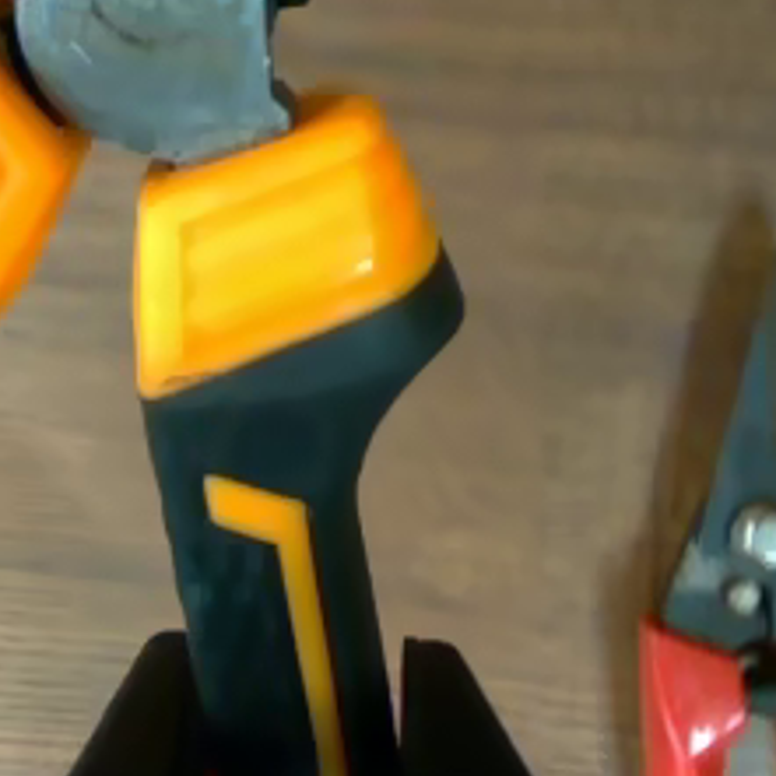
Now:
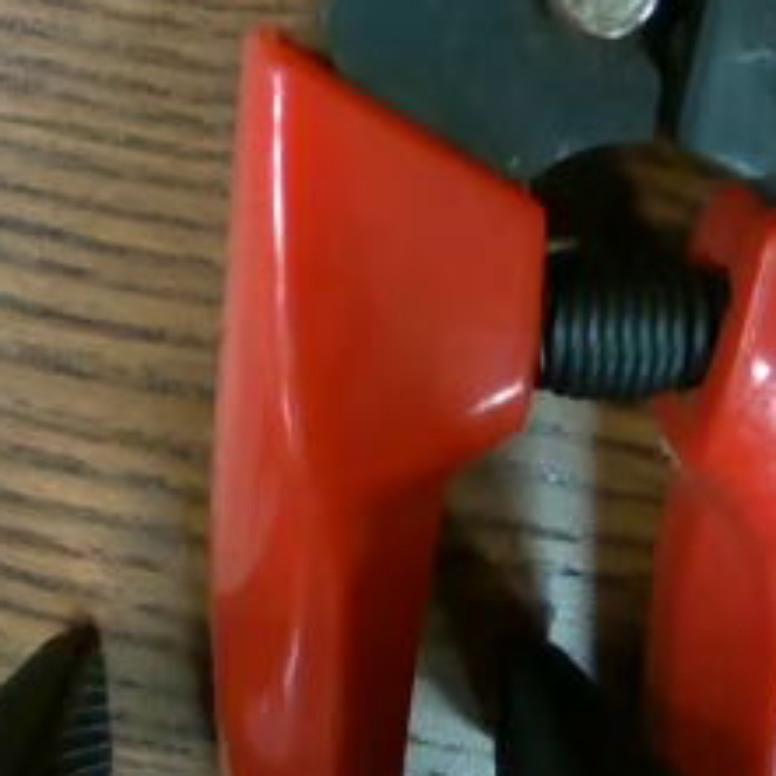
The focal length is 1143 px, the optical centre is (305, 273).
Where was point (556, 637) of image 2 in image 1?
out of view
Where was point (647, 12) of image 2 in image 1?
[756, 603]
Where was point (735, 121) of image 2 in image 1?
out of view
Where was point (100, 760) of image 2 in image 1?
on the gripper
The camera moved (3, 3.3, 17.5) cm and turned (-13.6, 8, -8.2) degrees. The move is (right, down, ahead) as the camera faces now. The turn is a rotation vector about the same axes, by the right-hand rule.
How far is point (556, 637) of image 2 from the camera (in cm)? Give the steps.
In image 1: out of view, so can't triangulate
Estimated depth ≈ 9.6 cm
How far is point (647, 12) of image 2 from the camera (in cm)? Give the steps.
In image 1: (756, 603)
Lens distortion: small
With the camera's turn undone = (756, 603) rotated by (13.6, -8, 8.2) degrees = (537, 361)
Shift in y = 361 - 12 = 349 px
Pixels from centre = 361 - 273 = 88 px
Depth = (focal length * move down - pixels from centre * move ahead) / shift = (1143 * 3.3 - 88 * 17.5) / 349 = (3771.9 - 1540) / 349 = 2231.9 / 349 = 6.4 cm
